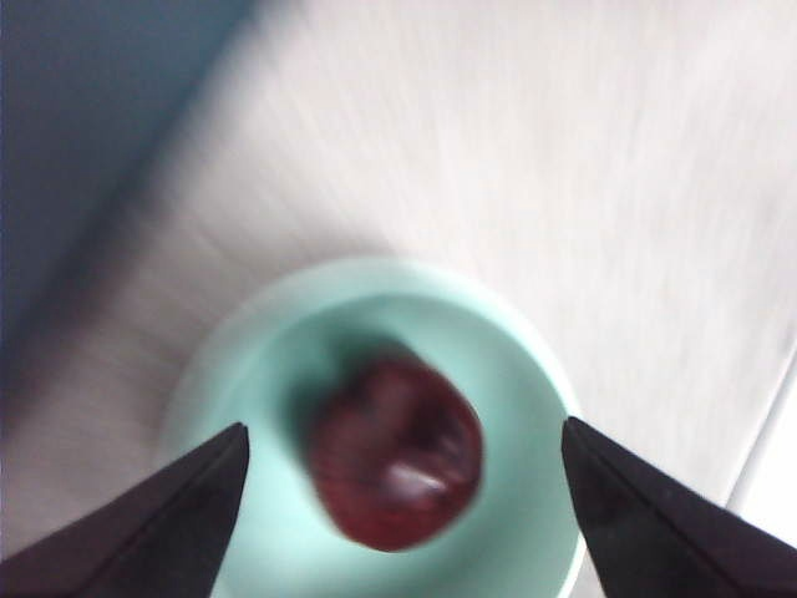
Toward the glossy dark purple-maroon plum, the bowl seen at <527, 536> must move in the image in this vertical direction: up.
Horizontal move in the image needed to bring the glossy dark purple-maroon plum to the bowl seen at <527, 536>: right.
